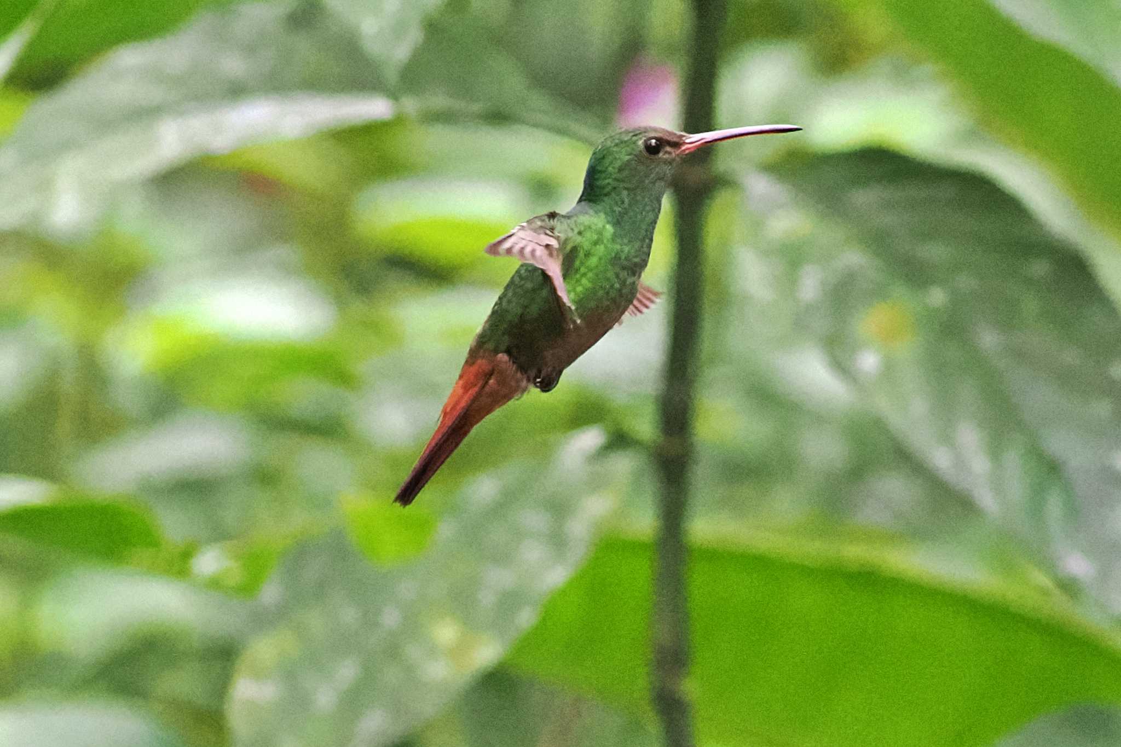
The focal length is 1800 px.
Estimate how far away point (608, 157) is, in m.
0.360
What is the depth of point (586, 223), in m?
0.349
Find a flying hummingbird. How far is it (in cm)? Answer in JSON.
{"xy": [566, 282], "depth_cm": 33.5}
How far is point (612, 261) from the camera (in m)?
0.343
